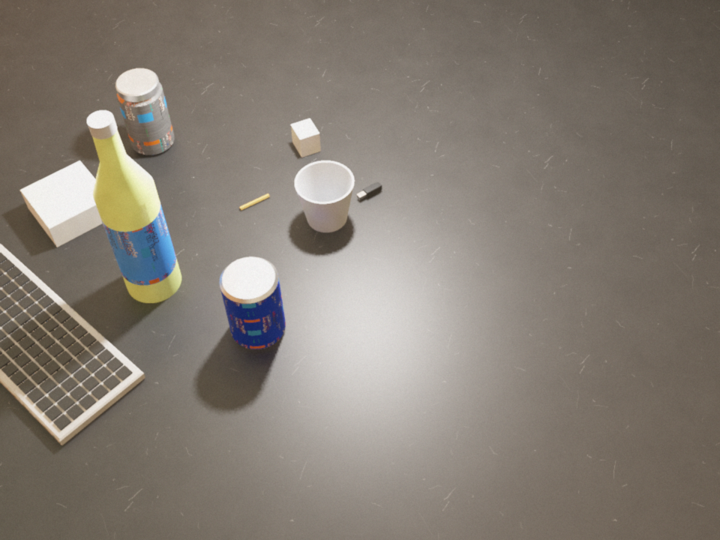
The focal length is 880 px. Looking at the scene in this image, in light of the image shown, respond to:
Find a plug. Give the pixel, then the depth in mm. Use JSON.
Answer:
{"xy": [370, 190], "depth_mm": 1317}

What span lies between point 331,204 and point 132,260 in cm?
28.0

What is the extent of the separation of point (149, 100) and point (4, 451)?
54.6 centimetres

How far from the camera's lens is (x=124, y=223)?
3.550ft

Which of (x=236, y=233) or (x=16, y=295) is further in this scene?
(x=236, y=233)

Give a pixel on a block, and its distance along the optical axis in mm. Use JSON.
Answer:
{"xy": [305, 137], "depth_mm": 1354}

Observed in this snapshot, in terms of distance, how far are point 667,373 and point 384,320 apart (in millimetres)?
371

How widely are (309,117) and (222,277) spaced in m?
0.443

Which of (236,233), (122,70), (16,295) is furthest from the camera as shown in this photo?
(122,70)

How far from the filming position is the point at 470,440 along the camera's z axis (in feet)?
3.507

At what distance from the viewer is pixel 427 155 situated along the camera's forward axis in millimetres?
1380

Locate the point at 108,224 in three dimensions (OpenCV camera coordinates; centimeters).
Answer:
(-31.3, -5.6, 109.2)

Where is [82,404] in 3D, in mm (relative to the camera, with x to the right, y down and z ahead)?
(-345, 168, 1093)

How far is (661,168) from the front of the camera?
135.1cm

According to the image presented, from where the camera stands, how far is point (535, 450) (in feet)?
3.474

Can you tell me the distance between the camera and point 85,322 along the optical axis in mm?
1175

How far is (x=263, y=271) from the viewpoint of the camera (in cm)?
109.9

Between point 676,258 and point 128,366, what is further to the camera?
point 676,258

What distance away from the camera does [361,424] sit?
3.562 ft
